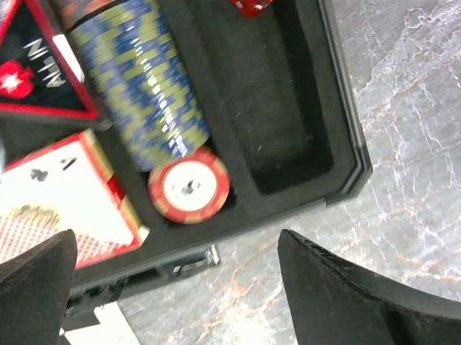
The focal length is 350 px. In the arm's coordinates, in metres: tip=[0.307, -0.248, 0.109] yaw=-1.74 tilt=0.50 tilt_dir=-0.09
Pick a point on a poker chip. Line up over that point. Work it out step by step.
Poker chip: at (189, 184)
Spot straight below the gripper: (180, 204)
Error right in the picture ~ 0.005 m
Error up in the picture ~ 0.011 m
Picture right, in the arm's axes = (cos(yaw), sin(yaw)) = (cos(-1.74), sin(-1.74)) = (-0.168, -0.986)
Picture up, in the arm's axes = (-sin(yaw), cos(yaw)) = (0.986, -0.168)
Move = error right * picture right + error up * picture up = 0.005 * (-0.168, -0.986) + 0.011 * (0.986, -0.168) = (0.010, -0.007) m
New position = tip + move = (0.307, -0.248) + (0.010, -0.007) = (0.317, -0.255) m
Length of the move = sqrt(0.010**2 + (-0.007)**2) = 0.012 m
Lined up before the move (within 0.02 m)? 0.012 < 0.02, so yes
